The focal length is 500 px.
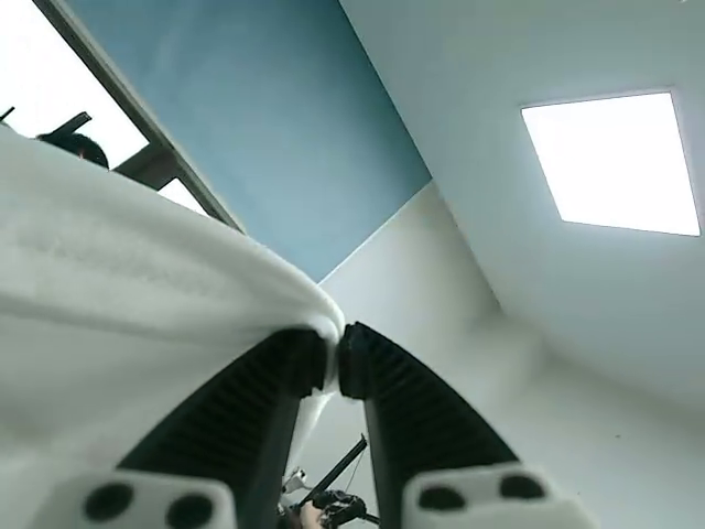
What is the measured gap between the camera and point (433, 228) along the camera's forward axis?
259.9cm

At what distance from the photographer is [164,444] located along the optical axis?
88mm

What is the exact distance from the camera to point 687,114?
1.237m

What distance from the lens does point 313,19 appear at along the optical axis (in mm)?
2066

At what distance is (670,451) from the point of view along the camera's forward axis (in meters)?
2.031

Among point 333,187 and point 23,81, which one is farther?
point 333,187

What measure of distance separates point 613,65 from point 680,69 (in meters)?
0.177

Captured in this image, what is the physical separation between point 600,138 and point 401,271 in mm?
1310

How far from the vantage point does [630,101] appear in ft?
4.283

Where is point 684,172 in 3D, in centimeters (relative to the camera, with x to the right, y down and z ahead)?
(83.7, -24.2, 130.5)

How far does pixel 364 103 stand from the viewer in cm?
224.1

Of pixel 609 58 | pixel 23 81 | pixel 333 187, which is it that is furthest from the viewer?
pixel 333 187

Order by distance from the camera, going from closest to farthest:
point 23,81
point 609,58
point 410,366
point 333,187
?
1. point 410,366
2. point 609,58
3. point 23,81
4. point 333,187

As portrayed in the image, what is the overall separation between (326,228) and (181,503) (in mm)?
2269

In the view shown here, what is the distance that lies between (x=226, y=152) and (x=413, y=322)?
130.9 cm

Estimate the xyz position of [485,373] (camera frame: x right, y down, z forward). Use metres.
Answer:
(0.646, 0.582, 2.677)

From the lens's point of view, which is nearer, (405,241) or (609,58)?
(609,58)

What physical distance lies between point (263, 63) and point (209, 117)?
0.313m

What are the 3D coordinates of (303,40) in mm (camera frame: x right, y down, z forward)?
(-257, -933, 2070)

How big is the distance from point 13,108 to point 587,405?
8.773 ft

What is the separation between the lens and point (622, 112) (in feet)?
4.399

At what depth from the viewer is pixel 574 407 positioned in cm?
236.0
